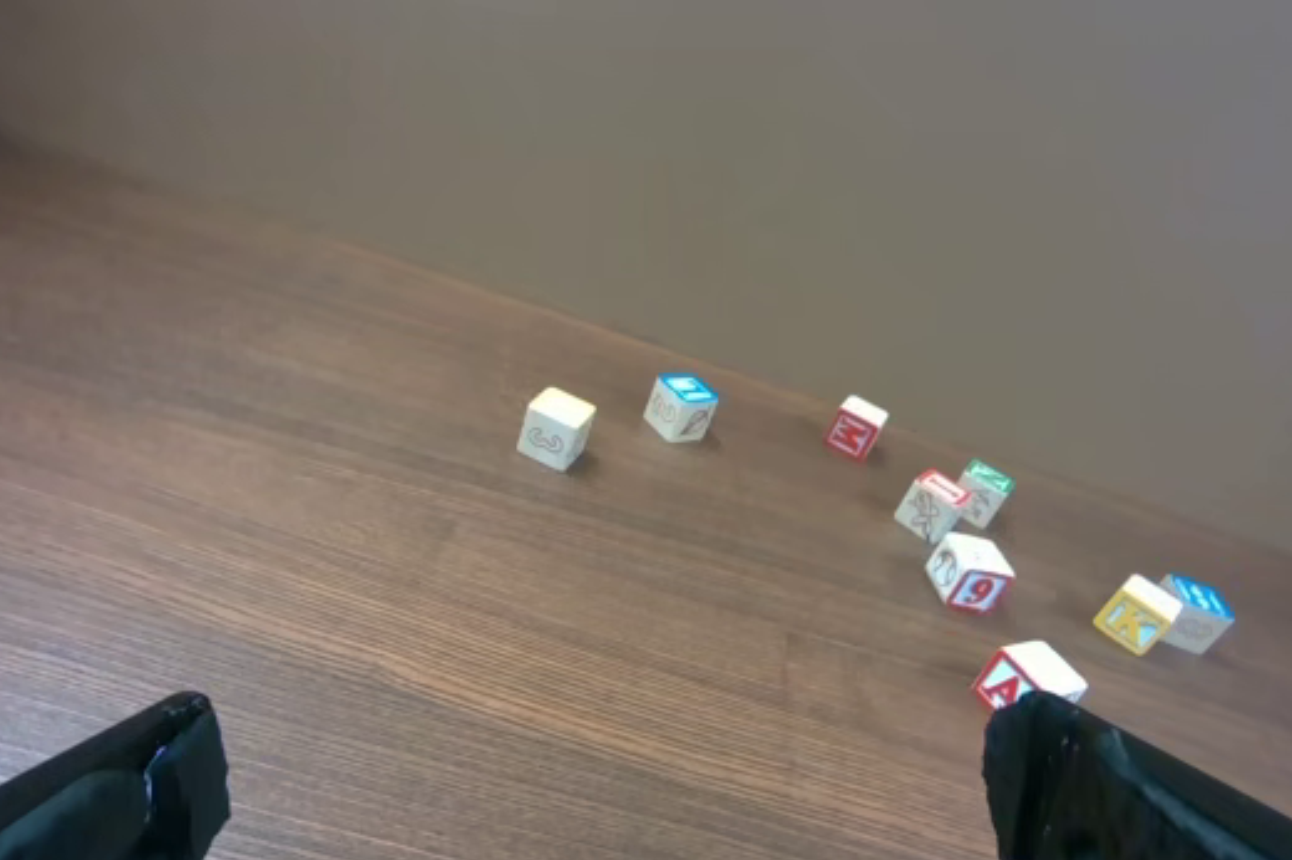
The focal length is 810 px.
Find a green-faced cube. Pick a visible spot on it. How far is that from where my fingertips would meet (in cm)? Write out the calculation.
Where the fingertips would meet: pixel (614, 735), depth ≈ 9.5 cm
Green-faced cube: pixel (985, 483), depth ≈ 52.0 cm
Forward = object depth − fingertip depth = 52.0 − 9.5 = 42.5 cm
Right of the fingertips ≈ 23.5 cm
Down from the fingertips ≈ -1.2 cm
Straight-line distance = √(forward² + right² + down²) = √(42.5² + 23.5² + (-1.2)²) = 48.6 cm
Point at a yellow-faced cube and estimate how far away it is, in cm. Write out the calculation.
Location: (1134, 620)
Edges: (1118, 640), (1159, 587)
Apparent size = √((1159 − 1118)² + (640 − 587)²) = 67 px
Real size ≈ 3.8 cm
Distance = focal length × real size / apparent size = 810 × 3.8 / 67 = 45.9 cm
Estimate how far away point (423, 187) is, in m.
0.592
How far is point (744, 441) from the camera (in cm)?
53.5
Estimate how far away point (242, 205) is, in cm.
61.8
